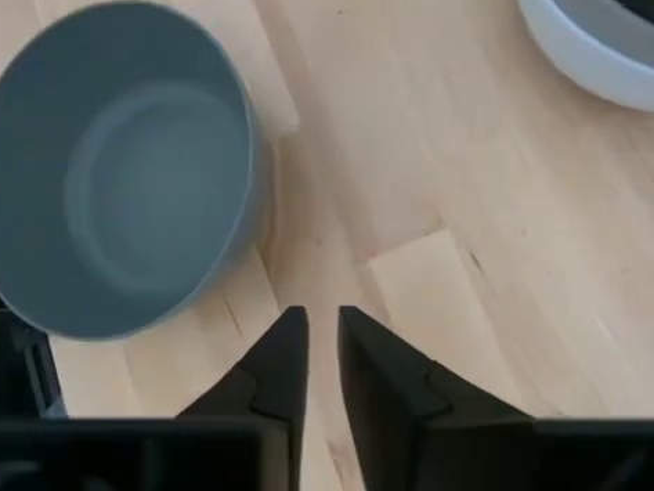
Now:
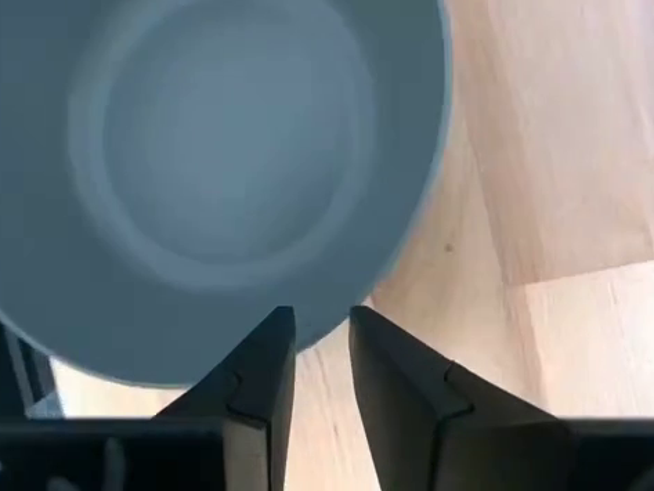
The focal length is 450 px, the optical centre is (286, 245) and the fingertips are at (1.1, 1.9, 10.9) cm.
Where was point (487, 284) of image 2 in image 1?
[345, 263]
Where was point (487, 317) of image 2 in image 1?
[349, 287]
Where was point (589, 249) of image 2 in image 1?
[405, 228]
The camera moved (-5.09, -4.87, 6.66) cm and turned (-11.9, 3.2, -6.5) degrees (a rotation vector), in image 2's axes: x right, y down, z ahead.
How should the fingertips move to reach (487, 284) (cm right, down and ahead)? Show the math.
In image 1: (345, 263)
Lens distortion: small
With the camera's turn undone = (345, 263) rotated by (11.9, -3.2, 6.5) degrees = (323, 174)
Disparity in x = 323 - 487 = -164 px
Pixels from centre = 323 - 286 = 37 px
Depth = (focal length * move right - pixels from centre * move ahead) / disparity = (450 * (-5.09) - 37 * 6.66) / (-164) = (-2290.5 - 246.42) / (-164) = -2536.92 / (-164) = 15.5 cm
Right of the camera = (x - centre x) * depth / focal length = (487 - 286) * 15.5 / 450 = 6.9 cm
Down from the camera = (y - centre y) * depth / focal length = (284 - 245) * 15.5 / 450 = 1.3 cm
From the fingertips = (right, down, depth) - fingertips = (6.9, 1.3, 15.5) - (1.1, 1.9, 10.9) = (5.8, -0.6, 4.6) cm
Between the fingers? no
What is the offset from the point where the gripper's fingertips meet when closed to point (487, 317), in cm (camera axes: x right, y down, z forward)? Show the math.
In image 1: (349, 287)
Lens distortion: small
With the camera's turn undone = (349, 287) rotated by (11.9, -3.2, 6.5) degrees = (324, 199)
Disparity in x = 324 - 487 = -163 px
Pixels from centre = 324 - 286 = 38 px
Depth = (focal length * move right - pixels from centre * move ahead) / disparity = (450 * (-5.09) - 38 * 6.66) / (-163) = (-2290.5 - 253.08) / (-163) = -2543.58 / (-163) = 15.6 cm
Right of the camera = (x - centre x) * depth / focal length = (487 - 286) * 15.6 / 450 = 7.0 cm
Down from the camera = (y - centre y) * depth / focal length = (317 - 245) * 15.6 / 450 = 2.5 cm
From the fingertips = (right, down, depth) - fingertips = (7.0, 2.5, 15.6) - (1.1, 1.9, 10.9) = (5.9, 0.6, 4.7) cm
Between the fingers? no
